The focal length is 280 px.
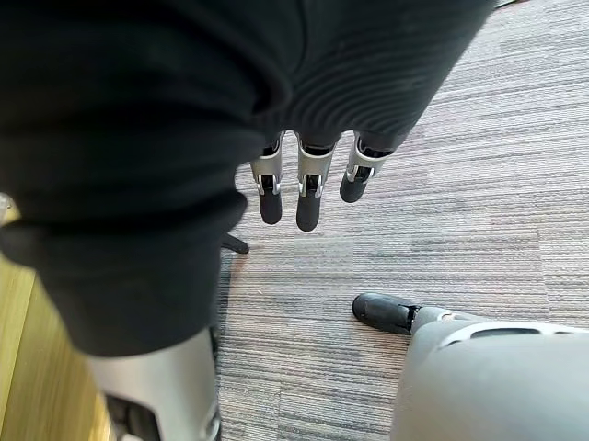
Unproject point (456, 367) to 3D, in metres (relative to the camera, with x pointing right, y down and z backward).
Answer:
(0.083, 0.067, -0.136)

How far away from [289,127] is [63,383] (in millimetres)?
426

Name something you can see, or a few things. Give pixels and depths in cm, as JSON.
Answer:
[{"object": "floor", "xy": [460, 231], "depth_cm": 52.2}]

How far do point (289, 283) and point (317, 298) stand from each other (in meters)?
0.069

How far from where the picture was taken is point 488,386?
114 mm

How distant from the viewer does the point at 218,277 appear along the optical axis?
63 millimetres

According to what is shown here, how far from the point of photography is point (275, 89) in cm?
5.7

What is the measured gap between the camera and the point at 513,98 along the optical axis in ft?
1.789

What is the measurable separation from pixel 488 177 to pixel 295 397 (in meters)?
0.563

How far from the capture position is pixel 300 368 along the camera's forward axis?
0.558 metres

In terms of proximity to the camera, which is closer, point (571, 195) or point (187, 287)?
point (187, 287)

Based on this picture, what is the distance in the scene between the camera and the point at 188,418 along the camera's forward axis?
0.202 ft

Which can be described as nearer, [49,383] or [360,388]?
[49,383]

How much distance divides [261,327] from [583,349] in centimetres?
54.8

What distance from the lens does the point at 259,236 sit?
2.174 feet

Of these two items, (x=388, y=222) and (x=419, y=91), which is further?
(x=388, y=222)

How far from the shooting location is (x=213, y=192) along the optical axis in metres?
0.053

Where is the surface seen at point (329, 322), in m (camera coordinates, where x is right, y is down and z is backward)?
(0.085, 0.182, -0.560)
